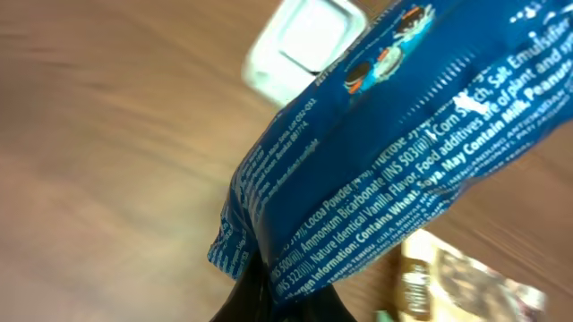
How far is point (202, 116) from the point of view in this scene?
35.6 cm

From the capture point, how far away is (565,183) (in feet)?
1.49

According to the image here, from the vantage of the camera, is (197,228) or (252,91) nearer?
(197,228)

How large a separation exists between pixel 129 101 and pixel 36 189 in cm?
13.2

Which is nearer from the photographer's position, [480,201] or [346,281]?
[346,281]

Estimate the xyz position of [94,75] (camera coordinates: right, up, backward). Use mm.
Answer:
(-223, 99, -339)

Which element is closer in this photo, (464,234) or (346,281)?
(346,281)

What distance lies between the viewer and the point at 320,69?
327 millimetres

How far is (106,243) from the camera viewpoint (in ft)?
1.00

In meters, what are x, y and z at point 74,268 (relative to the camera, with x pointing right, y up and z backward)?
(-0.214, -0.112, -0.295)

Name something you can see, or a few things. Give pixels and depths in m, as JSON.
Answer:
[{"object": "scanner", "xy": [304, 45], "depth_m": 0.323}, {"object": "blue snack packet", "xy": [404, 134], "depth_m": 0.056}]

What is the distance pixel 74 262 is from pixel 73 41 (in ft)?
0.83

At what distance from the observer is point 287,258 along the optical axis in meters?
0.07

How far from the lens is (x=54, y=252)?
0.29m

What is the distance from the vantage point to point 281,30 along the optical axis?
0.32 m

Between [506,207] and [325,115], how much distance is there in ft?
1.57

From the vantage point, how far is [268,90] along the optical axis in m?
0.38
